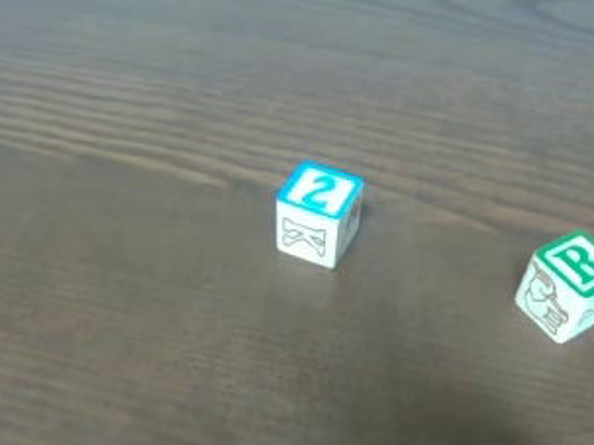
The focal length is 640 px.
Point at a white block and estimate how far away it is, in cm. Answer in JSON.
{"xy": [322, 191], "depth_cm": 26.6}
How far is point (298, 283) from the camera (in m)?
0.277
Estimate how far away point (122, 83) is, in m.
0.359
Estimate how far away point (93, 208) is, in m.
0.296
